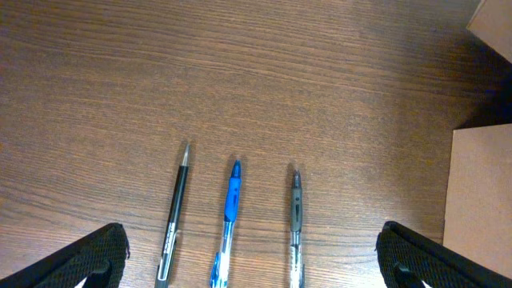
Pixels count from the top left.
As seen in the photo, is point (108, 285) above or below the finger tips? Below
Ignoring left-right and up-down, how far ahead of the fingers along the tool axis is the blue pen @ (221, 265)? 0.10 metres
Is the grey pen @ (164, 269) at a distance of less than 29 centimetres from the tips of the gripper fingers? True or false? True
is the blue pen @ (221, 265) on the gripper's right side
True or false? False
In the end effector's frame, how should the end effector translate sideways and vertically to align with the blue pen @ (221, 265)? 0.03 metres to the left, 0.14 metres down
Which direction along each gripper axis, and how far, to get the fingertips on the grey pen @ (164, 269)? 0.09 metres to the left, 0.14 metres down, 0.09 metres forward
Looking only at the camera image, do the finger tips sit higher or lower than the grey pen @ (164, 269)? Higher
